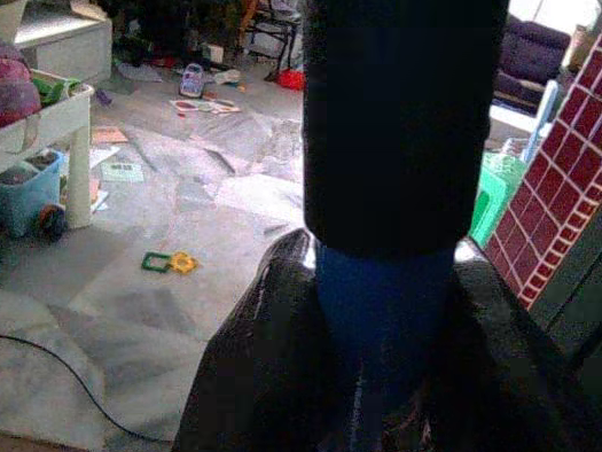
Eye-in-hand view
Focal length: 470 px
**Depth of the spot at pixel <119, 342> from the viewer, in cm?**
about 107.0 cm

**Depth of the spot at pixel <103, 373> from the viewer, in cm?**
about 100.1 cm

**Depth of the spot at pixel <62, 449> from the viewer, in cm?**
about 86.7 cm

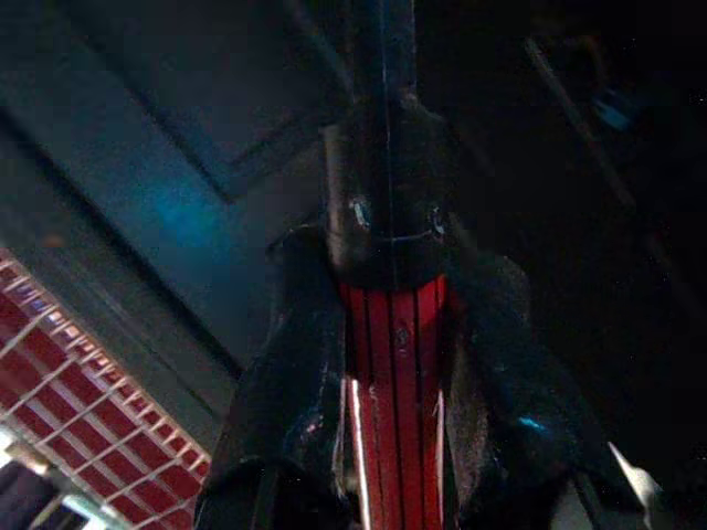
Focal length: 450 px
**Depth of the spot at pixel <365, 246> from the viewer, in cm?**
about 7.2 cm

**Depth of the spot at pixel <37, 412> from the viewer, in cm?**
about 51.3 cm

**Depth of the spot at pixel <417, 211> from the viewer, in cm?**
about 6.9 cm

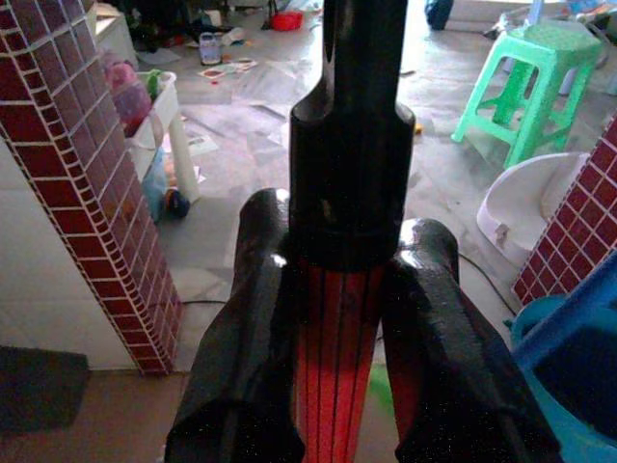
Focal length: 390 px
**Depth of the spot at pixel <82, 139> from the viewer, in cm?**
about 51.2 cm

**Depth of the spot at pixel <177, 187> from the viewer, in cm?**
about 122.3 cm

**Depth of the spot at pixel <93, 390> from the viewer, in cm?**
about 81.6 cm

